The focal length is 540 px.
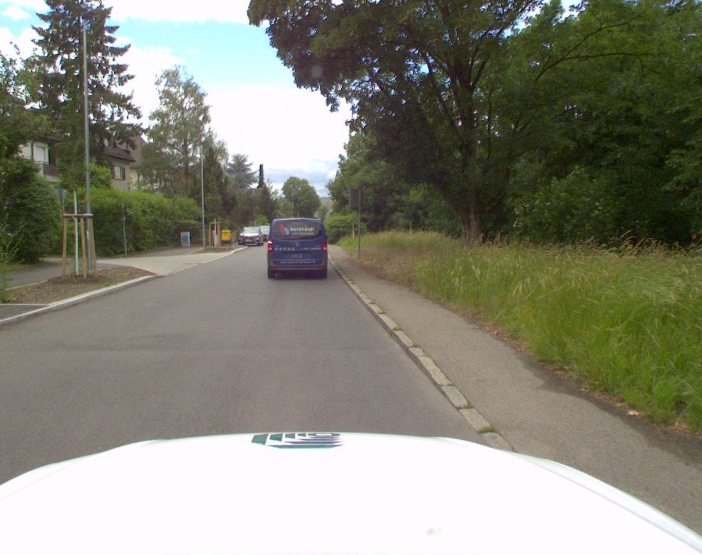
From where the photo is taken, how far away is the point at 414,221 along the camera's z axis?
150 feet

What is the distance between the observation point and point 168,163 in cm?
4752

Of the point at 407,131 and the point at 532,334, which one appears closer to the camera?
the point at 532,334

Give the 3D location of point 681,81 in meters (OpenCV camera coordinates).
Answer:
(11.66, -7.00, 20.39)

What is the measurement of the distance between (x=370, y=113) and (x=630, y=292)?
686 inches

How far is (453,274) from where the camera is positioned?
11096mm

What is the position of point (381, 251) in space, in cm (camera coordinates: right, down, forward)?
(106, -104, 2130)

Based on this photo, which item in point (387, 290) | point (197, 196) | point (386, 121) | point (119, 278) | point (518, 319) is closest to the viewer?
point (518, 319)

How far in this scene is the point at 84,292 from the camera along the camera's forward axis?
11970mm

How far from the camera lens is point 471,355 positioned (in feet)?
21.2

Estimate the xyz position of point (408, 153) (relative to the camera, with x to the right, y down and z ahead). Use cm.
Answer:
(200, -462, 2027)

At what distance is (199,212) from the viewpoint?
42.7 m

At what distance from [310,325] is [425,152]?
1377 centimetres

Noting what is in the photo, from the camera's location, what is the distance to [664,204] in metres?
20.4

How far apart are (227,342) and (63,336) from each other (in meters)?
2.56

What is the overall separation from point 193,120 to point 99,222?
23.3 metres

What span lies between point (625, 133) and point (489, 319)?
22.4m

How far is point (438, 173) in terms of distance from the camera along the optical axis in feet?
67.3

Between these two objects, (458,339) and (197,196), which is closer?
(458,339)

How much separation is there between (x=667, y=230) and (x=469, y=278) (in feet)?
52.2

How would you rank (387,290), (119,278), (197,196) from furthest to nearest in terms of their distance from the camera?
(197,196) → (119,278) → (387,290)

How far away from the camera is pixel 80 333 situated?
7.70 m

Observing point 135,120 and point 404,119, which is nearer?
point 404,119
